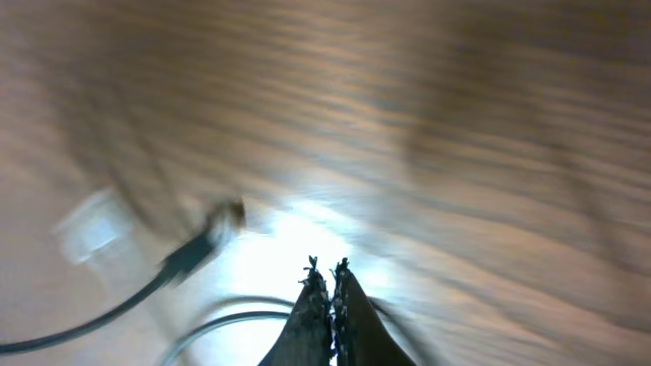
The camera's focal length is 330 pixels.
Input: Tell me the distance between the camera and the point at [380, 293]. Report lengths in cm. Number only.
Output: 16.8
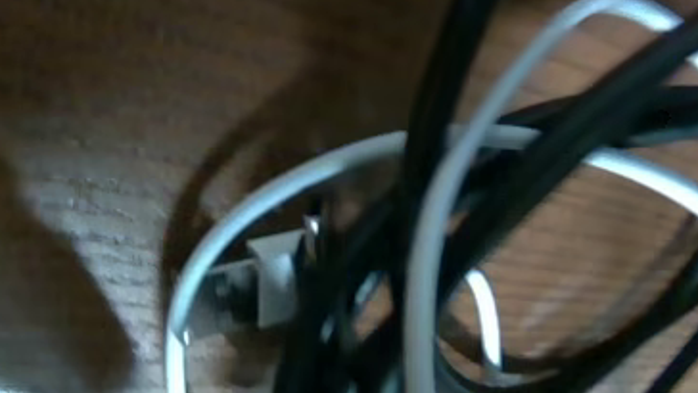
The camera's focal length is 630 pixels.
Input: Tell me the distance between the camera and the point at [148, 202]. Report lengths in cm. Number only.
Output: 8.6
